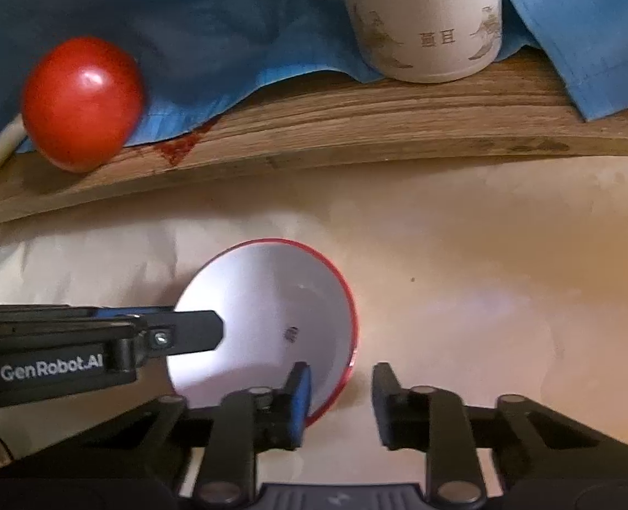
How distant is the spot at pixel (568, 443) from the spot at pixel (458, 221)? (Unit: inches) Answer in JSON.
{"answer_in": 4.7}
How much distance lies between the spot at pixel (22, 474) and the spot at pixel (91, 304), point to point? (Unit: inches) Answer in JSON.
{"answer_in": 8.7}
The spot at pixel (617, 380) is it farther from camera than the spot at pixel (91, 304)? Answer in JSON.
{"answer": false}
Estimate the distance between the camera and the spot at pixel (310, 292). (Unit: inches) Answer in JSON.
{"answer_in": 7.2}
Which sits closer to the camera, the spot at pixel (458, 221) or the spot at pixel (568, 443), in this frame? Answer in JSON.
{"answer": "spot at pixel (568, 443)"}
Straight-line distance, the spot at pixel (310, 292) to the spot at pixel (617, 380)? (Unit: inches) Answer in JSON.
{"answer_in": 5.7}
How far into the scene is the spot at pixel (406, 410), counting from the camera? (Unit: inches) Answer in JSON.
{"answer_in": 3.8}
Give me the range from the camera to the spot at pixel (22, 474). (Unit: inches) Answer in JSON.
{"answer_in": 2.0}
